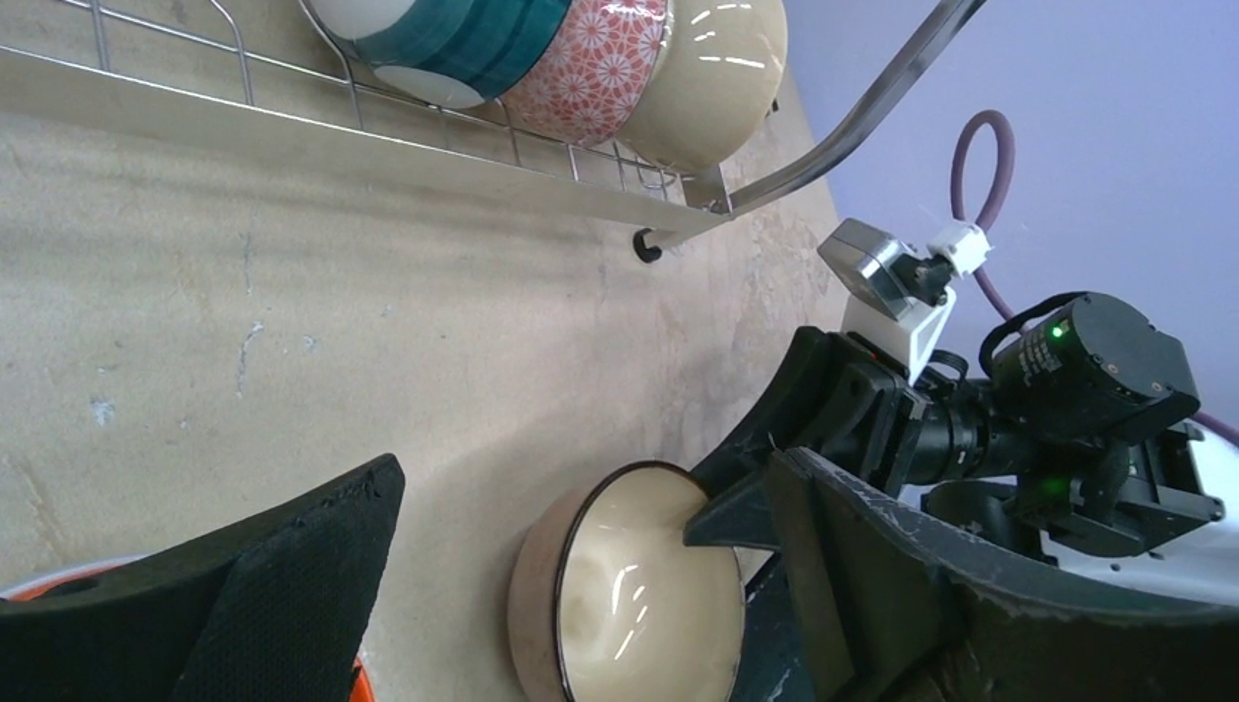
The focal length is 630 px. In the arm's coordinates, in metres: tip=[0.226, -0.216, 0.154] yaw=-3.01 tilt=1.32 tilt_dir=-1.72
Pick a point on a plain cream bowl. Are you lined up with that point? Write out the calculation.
Plain cream bowl: at (626, 600)
Going straight down, the gripper lands at: (330, 514)
Offset right in the picture ≈ 0.147 m
Offset up in the picture ≈ -0.031 m
Picture right, in the arm's axes = (cos(yaw), sin(yaw)) = (cos(-3.01), sin(-3.01)) = (-0.991, -0.131)
Picture up, in the arm's axes = (-sin(yaw), cos(yaw)) = (0.131, -0.991)
Move = offset right * picture right + offset up * picture up = 0.147 * (-0.991, -0.131) + (-0.031) * (0.131, -0.991) = (-0.150, 0.011) m
New position = tip + move = (0.226, -0.216) + (-0.150, 0.011) = (0.076, -0.205) m
Length of the move = sqrt((-0.150)^2 + 0.011^2) = 0.150 m
Lined up (within 0.02 m)? 0.150 >= 0.02, so no
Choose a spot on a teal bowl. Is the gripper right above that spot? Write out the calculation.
Teal bowl: at (449, 50)
Going straight down, the gripper lands at: (330, 514)
Offset right in the picture ≈ -0.027 m, after correcting for the viewing angle (in raw pixels, the point is right of the landing spot)
Offset up in the picture ≈ 0.144 m
Picture right, in the arm's axes = (cos(yaw), sin(yaw)) = (cos(-3.01), sin(-3.01)) = (-0.991, -0.131)
Picture up, in the arm's axes = (-sin(yaw), cos(yaw)) = (0.131, -0.991)
Move = offset right * picture right + offset up * picture up = -0.027 * (-0.991, -0.131) + 0.144 * (0.131, -0.991) = (0.046, -0.139) m
New position = tip + move = (0.226, -0.216) + (0.046, -0.139) = (0.272, -0.355) m
Length of the move = sqrt(0.046^2 + (-0.139)^2) = 0.146 m
Lined up (within 0.02 m)? 0.146 >= 0.02, so no
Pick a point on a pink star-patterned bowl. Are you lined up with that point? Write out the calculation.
Pink star-patterned bowl: at (574, 98)
Going straight down, the gripper lands at: (330, 514)
Offset right in the picture ≈ 0.032 m
Offset up in the picture ≈ 0.165 m
Picture right, in the arm's axes = (cos(yaw), sin(yaw)) = (cos(-3.01), sin(-3.01)) = (-0.991, -0.131)
Picture up, in the arm's axes = (-sin(yaw), cos(yaw)) = (0.131, -0.991)
Move = offset right * picture right + offset up * picture up = 0.032 * (-0.991, -0.131) + 0.165 * (0.131, -0.991) = (-0.010, -0.168) m
New position = tip + move = (0.226, -0.216) + (-0.010, -0.168) = (0.216, -0.384) m
Length of the move = sqrt((-0.010)^2 + (-0.168)^2) = 0.168 m
Lined up (within 0.02 m)? 0.168 >= 0.02, so no
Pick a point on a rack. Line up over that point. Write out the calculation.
Rack: at (234, 125)
Going straight down, the gripper lands at: (330, 514)
Offset right in the picture ≈ -0.074 m
Offset up in the picture ≈ 0.106 m
Picture right, in the arm's axes = (cos(yaw), sin(yaw)) = (cos(-3.01), sin(-3.01)) = (-0.991, -0.131)
Picture up, in the arm's axes = (-sin(yaw), cos(yaw)) = (0.131, -0.991)
Move = offset right * picture right + offset up * picture up = -0.074 * (-0.991, -0.131) + 0.106 * (0.131, -0.991) = (0.087, -0.095) m
New position = tip + move = (0.226, -0.216) + (0.087, -0.095) = (0.313, -0.311) m
Length of the move = sqrt(0.087^2 + (-0.095)^2) = 0.129 m
Already lined up (within 0.02 m)? 0.129 >= 0.02, so no
